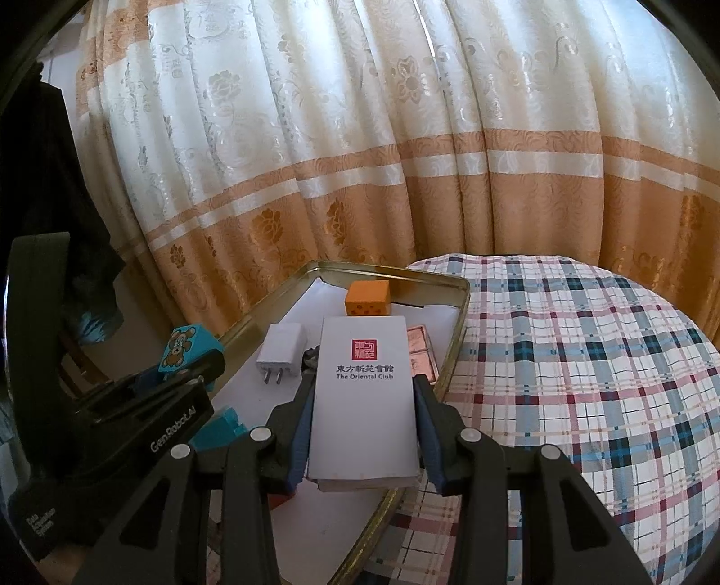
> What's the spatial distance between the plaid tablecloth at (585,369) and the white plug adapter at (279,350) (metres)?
0.286
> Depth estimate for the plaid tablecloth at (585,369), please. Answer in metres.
0.185
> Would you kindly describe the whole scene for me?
A black gripper holds a box over a tray containing several small items, including a plug adapter and a few colourful blocks. The tray rests on a table covered with a plaid cloth. Patterned curtains in cream and orange-brown hang behind it.
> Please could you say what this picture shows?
It shows a black gripper holding a small printed box above a tray of assorted objects on a cloth-covered table.
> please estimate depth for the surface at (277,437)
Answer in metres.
0.077
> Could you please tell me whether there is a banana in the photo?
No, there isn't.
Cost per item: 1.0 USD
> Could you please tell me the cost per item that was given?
1.0 USD
